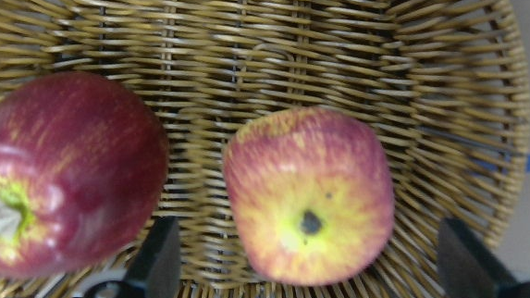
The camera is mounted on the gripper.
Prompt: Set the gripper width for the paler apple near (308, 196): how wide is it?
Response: 5.8 centimetres

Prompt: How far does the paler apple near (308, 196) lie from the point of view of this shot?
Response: 14.4 centimetres

